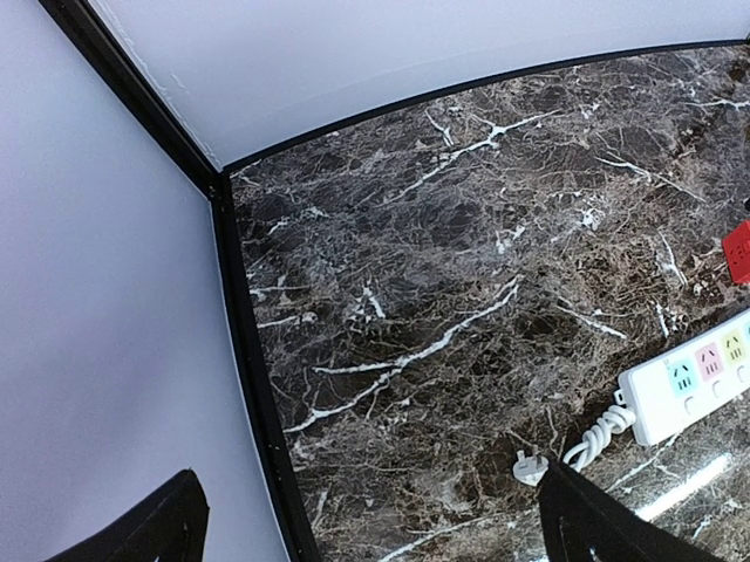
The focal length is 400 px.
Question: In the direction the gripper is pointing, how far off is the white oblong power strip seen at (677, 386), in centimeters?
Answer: 17.4 cm

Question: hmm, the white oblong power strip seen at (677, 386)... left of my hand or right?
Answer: right

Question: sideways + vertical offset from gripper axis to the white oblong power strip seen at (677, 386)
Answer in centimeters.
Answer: 30.1 cm to the right, 12.8 cm down

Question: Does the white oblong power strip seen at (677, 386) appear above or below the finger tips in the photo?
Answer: above

